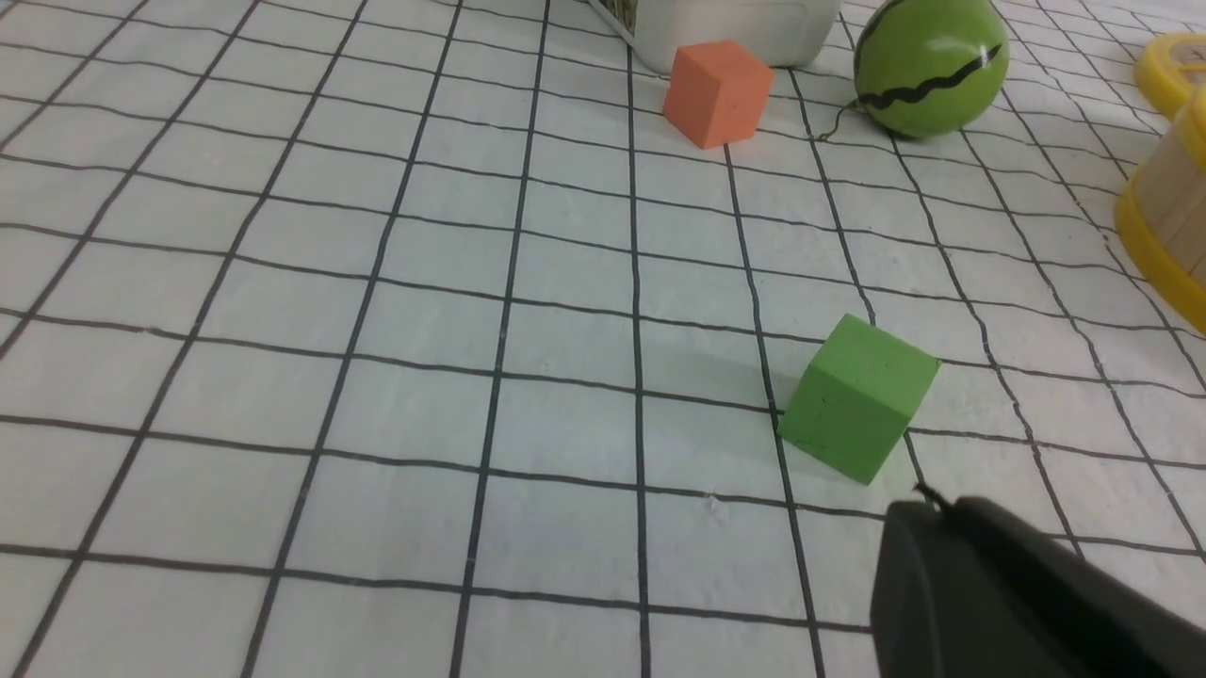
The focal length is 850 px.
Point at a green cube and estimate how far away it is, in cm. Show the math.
Position in the image: (869, 375)
Edge pixels: (822, 461), (891, 335)
Apparent span = √((891 - 822)² + (461 - 335)²) = 144 px
Physical span ≈ 4.7 cm
Distance = focal length · physical span / apparent span = 850 · 4.7 / 144 = 27.7 cm
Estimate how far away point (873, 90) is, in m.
0.44
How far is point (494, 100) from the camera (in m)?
0.40
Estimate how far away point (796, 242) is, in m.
0.37
